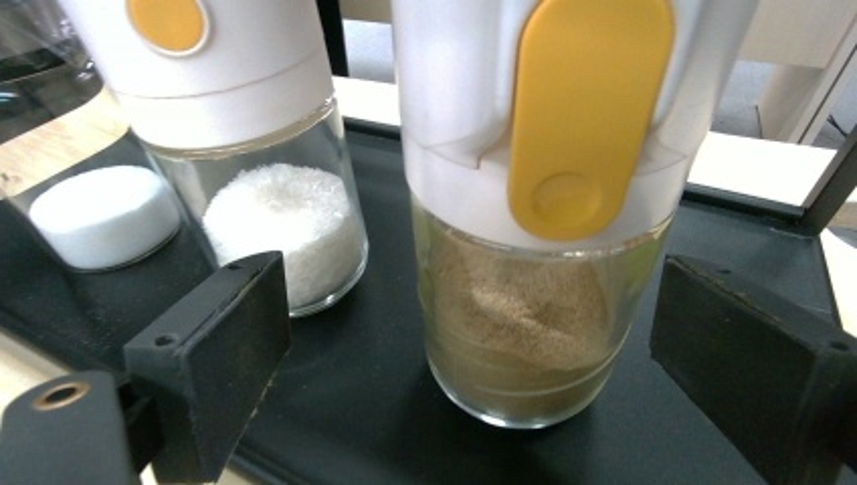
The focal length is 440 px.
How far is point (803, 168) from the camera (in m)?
0.262
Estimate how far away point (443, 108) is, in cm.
6.7
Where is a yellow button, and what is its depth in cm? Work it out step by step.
Location: (182, 35)
Edge pixels: (134, 26), (205, 26)
Apparent size = 205 - 134 = 71 px
True size ≈ 1.4 cm
Distance = focal length * true size / apparent size = 440 * 1.4 / 71 = 8.7 cm
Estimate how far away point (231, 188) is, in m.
0.128
